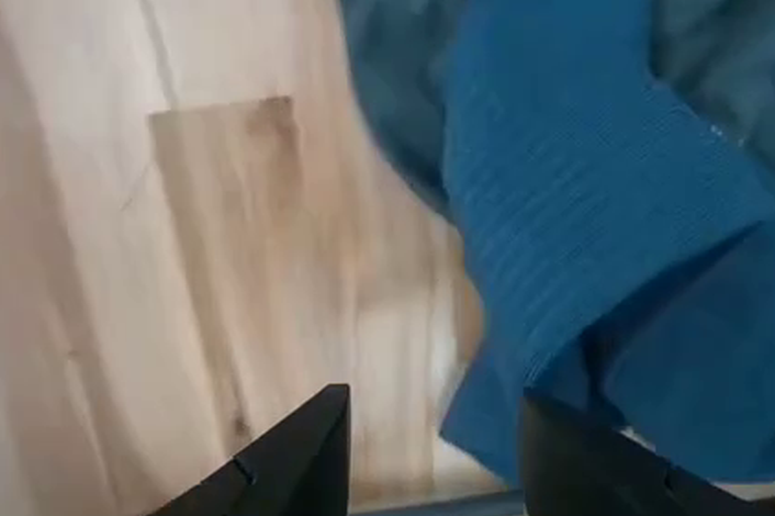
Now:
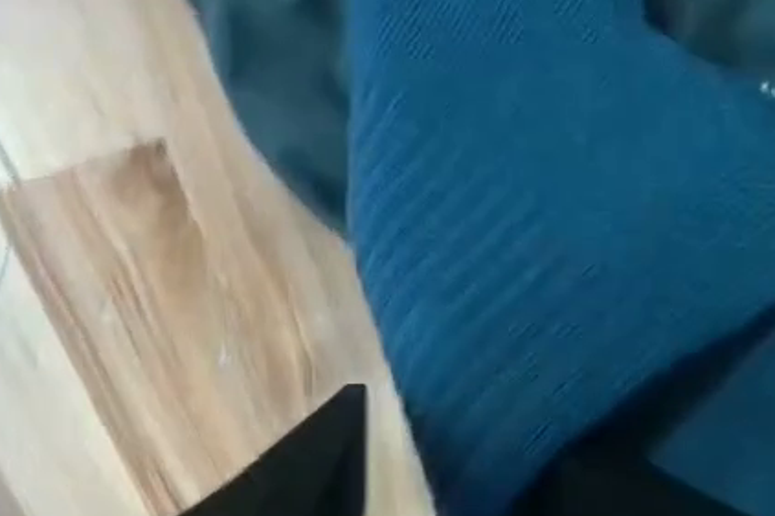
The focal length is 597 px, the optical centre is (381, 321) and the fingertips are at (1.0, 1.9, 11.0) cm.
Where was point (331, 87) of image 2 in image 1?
[424, 81]
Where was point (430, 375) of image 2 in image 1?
[511, 273]
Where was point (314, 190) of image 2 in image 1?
[399, 150]
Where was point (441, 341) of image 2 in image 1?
[522, 248]
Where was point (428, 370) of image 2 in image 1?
[510, 268]
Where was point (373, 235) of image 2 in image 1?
[464, 168]
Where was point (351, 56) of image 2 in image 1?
[454, 57]
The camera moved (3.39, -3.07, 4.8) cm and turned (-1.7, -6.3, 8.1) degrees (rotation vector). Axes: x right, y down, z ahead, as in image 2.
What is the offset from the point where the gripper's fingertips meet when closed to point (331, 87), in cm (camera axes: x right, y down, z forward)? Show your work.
Same point in image 1: (424, 81)
Lens distortion: small
Without the rotation = (424, 81) rotated by (1.7, 6.3, -8.1) degrees = (455, 49)
Shift in x = 455 - 331 = 124 px
Pixels from centre = 455 - 381 = 74 px
Depth = (focal length * move right - pixels from centre * move ahead) / shift = (597 * 3.39 - 74 * 4.8) / 124 = (2023.83 - 355.2) / 124 = 1668.63 / 124 = 13.5 cm
Right of the camera = (x - centre x) * depth / focal length = (331 - 381) * 13.5 / 597 = -1.1 cm
Down from the camera = (y - centre y) * depth / focal length = (87 - 321) * 13.5 / 597 = -5.3 cm
Offset = (right, down, depth) - fingertips = (-1.1, -5.3, 13.5) - (1.0, 1.9, 11.0) = (-2.1, -7.2, 2.5) cm
Between the fingers? no
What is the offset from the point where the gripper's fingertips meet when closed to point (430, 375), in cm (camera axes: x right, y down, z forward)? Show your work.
Same point in image 1: (511, 273)
Lens distortion: small
Without the rotation = (511, 273) rotated by (1.7, 6.3, -8.1) degrees = (572, 230)
Shift in y = 230 - 375 = -145 px
Pixels from centre = 230 - 321 = -91 px
Depth = (focal length * move down - pixels from centre * move ahead) / shift = (597 * (-3.07) - (-91) * 4.8) / (-145) = (-1832.79 - (-436.8)) / (-145) = -1395.99 / (-145) = 9.6 cm
Right of the camera = (x - centre x) * depth / focal length = (430 - 381) * 9.6 / 597 = 0.8 cm
Down from the camera = (y - centre y) * depth / focal length = (375 - 321) * 9.6 / 597 = 0.9 cm
Offset = (right, down, depth) - fingertips = (0.8, 0.9, 9.6) - (1.0, 1.9, 11.0) = (-0.2, -1.0, -1.4) cm
Between the fingers? maybe
